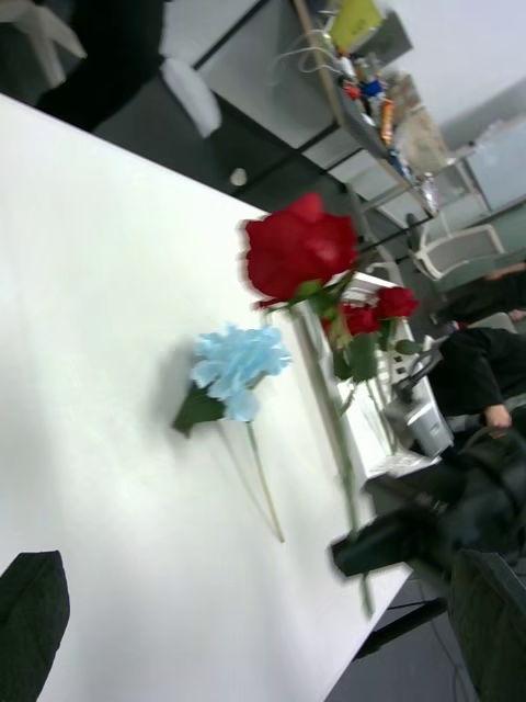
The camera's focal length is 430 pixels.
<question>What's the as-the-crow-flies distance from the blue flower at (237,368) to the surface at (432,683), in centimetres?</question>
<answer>273.5 centimetres</answer>
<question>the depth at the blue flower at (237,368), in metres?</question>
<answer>0.454 metres</answer>
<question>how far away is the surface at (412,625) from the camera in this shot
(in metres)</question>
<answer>1.252 metres</answer>
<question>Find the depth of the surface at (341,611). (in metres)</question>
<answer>0.598 metres</answer>
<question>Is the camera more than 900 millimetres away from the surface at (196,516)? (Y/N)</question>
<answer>N</answer>
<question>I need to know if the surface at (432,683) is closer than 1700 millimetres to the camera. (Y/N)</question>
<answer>N</answer>
